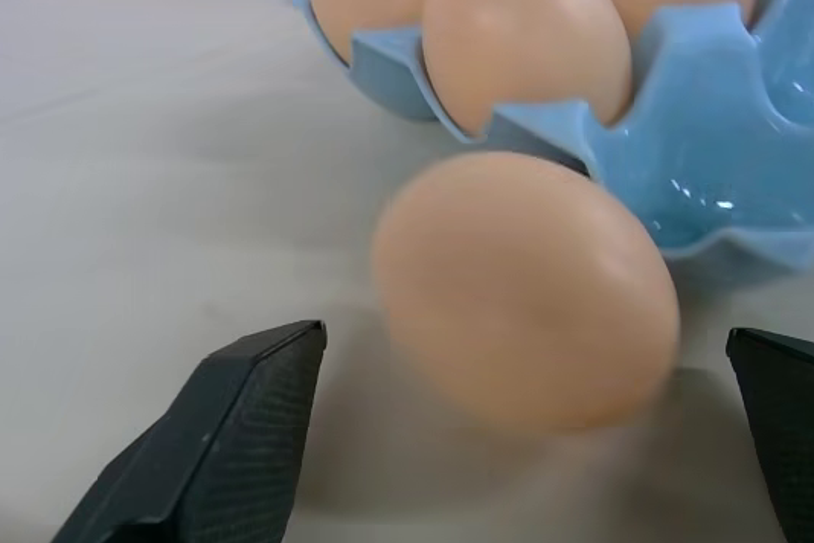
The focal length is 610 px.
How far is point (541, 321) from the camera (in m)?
0.079
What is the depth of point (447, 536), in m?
0.087
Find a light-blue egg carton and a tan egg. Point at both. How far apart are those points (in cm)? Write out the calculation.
Light-blue egg carton: pixel (764, 141), depth: about 12.3 cm
Tan egg: pixel (523, 26), depth: about 11.2 cm
Offset in the image plane: about 5.3 cm
Depth offset = 12.3 - 11.2 = 1.1 cm
Distance = sqrt(offset in the image plane^2 + depth offset^2) = sqrt(5.3^2 + 1.1^2) = 5.4 cm
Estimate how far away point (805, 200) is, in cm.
11.7
